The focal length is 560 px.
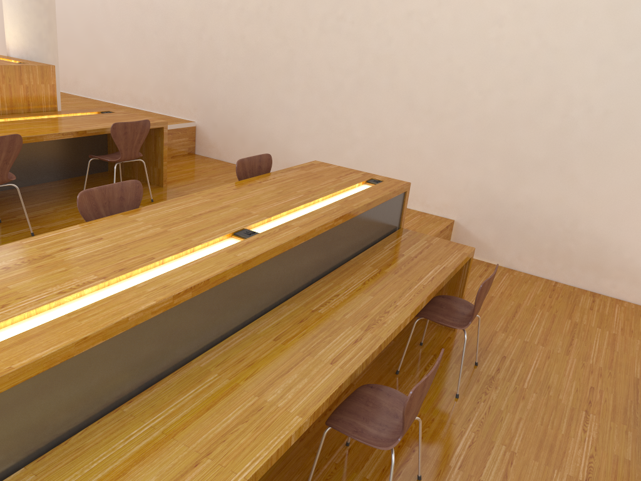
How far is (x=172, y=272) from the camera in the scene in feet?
6.76

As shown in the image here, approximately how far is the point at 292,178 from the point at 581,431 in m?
2.18

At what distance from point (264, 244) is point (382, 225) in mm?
1295

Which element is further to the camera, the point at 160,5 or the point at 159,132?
the point at 160,5

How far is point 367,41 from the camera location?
514 centimetres

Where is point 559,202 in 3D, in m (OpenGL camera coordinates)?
(2.01, 0.32, -4.67)

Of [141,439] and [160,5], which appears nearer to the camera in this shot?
[141,439]

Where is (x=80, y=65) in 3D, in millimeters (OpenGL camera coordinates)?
(-3071, 2238, -7102)

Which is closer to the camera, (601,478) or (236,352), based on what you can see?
(236,352)

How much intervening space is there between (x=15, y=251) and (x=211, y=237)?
0.75 m

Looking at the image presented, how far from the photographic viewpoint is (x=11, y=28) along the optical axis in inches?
193

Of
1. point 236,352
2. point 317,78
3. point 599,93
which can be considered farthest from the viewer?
point 317,78

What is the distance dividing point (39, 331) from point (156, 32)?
553cm

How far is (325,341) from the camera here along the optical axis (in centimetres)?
232

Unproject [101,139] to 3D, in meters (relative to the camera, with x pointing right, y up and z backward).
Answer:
(-2.08, 0.96, -5.26)

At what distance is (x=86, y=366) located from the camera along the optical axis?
5.41 feet

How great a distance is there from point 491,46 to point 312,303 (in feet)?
10.3

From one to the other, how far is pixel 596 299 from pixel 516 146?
142 centimetres

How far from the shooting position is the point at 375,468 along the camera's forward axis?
98.6 inches

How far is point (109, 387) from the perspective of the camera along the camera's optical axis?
5.78ft

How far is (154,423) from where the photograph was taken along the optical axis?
174 cm

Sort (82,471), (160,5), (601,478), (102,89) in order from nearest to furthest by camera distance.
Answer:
(82,471)
(601,478)
(160,5)
(102,89)

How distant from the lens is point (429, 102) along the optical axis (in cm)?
500
